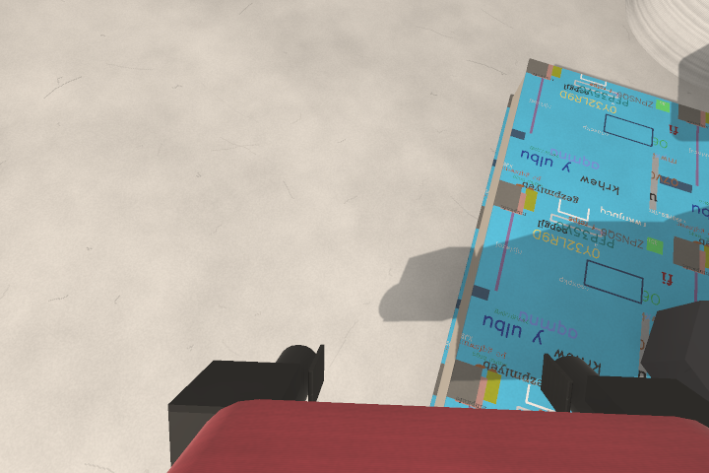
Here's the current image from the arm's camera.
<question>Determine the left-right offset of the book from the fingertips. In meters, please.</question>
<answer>right 0.081</answer>
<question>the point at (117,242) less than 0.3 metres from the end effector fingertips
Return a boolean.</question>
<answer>true</answer>
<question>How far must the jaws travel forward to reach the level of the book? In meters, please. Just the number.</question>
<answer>0.038</answer>
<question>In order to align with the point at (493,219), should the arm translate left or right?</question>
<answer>right</answer>
